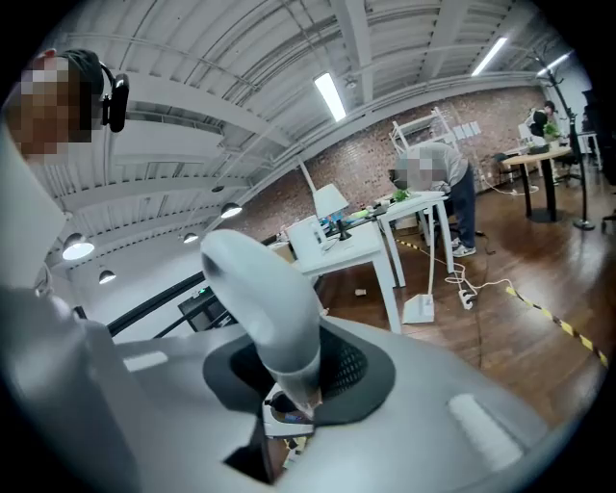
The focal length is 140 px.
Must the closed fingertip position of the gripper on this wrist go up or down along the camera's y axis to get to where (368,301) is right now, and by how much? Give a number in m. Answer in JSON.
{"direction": "down", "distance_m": 0.542}

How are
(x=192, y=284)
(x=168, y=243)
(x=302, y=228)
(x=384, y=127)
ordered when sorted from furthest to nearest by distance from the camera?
(x=168, y=243) > (x=384, y=127) > (x=192, y=284) > (x=302, y=228)

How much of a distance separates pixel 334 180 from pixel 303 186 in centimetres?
82.0

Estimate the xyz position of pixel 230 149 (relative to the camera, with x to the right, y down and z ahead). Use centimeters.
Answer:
(-137.4, -173.1, 225.7)

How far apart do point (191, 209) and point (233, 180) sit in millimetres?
1954

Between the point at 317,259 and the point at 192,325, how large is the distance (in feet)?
21.792

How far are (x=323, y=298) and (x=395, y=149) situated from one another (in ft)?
11.010

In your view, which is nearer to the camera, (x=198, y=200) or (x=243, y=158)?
(x=243, y=158)

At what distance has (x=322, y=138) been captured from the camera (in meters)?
3.057

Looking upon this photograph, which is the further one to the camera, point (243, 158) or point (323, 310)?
point (243, 158)

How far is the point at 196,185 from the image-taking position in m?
2.656

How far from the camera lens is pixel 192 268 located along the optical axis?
5150 millimetres

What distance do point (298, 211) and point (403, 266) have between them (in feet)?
9.689

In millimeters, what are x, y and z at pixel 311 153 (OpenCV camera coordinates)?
(169, -2221, 3278)

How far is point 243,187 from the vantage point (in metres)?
3.966

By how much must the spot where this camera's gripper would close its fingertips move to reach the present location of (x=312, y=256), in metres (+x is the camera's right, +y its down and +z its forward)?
(0.049, 0.022, 0.681)

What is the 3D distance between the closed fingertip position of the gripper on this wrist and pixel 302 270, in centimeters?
67.2

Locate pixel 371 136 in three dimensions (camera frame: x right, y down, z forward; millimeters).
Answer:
(1494, -2399, 2668)

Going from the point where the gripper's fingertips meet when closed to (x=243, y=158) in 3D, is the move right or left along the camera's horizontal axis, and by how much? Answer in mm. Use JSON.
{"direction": "left", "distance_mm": 1243}

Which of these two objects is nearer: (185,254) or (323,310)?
(323,310)

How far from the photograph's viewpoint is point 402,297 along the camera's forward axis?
1.144 m

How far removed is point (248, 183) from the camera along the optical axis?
4.206m

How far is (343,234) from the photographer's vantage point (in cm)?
94.8

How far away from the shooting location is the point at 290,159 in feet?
11.241

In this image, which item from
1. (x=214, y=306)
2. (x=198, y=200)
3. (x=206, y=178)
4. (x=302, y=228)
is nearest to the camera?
(x=302, y=228)

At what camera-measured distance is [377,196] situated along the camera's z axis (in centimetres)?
304.0

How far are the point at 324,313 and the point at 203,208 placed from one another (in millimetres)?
5345
